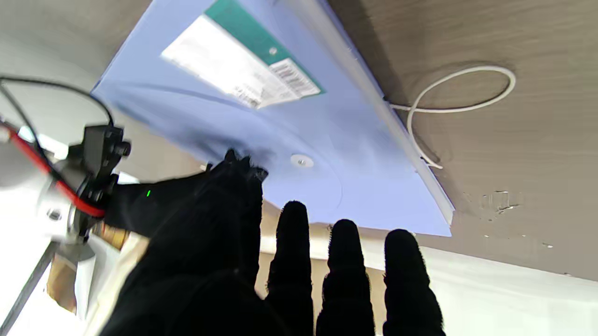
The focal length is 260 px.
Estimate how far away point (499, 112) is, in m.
0.15
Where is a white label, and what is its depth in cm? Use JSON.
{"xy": [206, 52], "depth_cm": 14.5}
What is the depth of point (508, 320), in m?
0.39
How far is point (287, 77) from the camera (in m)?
0.15
